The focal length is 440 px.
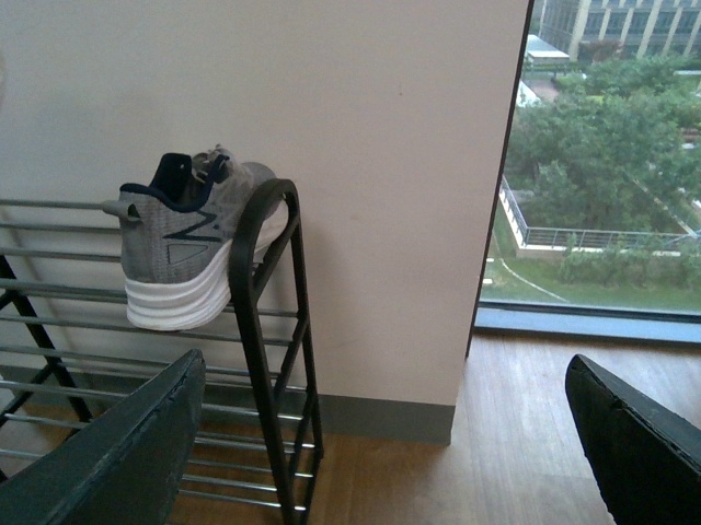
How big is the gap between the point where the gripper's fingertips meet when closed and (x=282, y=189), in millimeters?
384

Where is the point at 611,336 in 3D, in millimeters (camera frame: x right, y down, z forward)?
(650, 171, 1079)

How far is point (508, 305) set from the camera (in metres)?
1.157

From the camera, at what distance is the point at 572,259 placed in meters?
1.077

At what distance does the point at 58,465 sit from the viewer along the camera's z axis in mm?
64

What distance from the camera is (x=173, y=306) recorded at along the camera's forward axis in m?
0.362

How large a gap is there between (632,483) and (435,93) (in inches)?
18.79

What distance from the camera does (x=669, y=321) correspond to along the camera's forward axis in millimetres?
1126

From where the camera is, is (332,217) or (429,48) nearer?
(429,48)

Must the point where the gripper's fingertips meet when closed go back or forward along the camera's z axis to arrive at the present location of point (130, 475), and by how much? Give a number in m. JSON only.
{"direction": "back", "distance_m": 0.029}

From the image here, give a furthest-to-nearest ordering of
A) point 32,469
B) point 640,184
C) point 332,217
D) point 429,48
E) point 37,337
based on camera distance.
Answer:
point 640,184 > point 37,337 > point 332,217 > point 429,48 > point 32,469

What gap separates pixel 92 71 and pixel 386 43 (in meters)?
0.352

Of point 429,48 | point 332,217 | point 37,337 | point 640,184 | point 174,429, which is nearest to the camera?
point 174,429

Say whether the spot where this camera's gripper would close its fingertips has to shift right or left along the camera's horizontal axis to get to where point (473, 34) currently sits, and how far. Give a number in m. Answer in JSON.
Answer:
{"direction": "right", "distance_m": 0.121}

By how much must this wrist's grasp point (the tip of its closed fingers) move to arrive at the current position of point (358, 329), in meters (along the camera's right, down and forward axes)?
(0.005, 0.075, 0.583)

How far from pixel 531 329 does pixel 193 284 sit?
958 millimetres

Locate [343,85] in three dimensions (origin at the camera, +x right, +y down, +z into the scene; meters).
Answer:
(-0.008, -0.207, 0.495)

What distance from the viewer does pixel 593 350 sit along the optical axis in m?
1.051

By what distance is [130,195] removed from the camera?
0.344 meters

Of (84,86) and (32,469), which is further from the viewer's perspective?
(84,86)

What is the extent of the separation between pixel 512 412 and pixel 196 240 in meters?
0.791

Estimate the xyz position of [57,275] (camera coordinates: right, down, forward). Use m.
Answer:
(-0.482, 0.012, 0.711)

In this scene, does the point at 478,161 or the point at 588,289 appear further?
the point at 588,289

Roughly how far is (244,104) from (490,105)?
285 mm

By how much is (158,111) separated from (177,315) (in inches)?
11.94

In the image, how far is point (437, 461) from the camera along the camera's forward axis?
2.678ft

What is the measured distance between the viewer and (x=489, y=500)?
2.472ft
